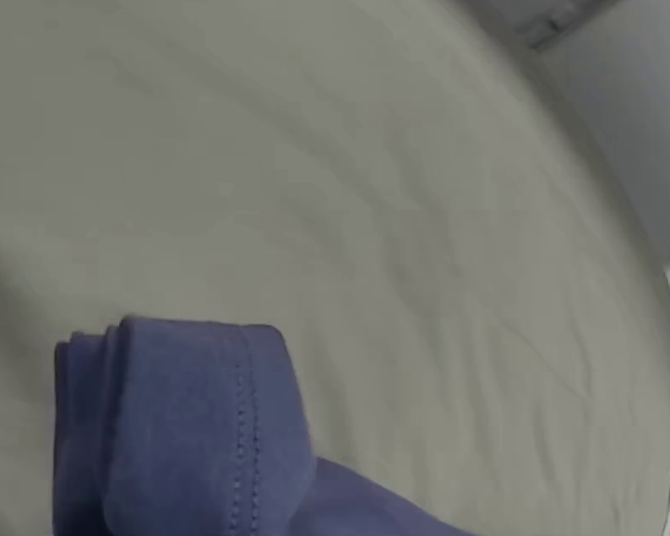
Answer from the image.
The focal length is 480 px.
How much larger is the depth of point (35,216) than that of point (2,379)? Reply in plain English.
By about 1.0 inches.
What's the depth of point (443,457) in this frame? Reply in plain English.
Its depth is about 11.2 inches.
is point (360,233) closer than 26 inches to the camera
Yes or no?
yes
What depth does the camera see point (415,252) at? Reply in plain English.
It's 12.6 inches away.
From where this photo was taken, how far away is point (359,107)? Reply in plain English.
That's 13.0 inches.
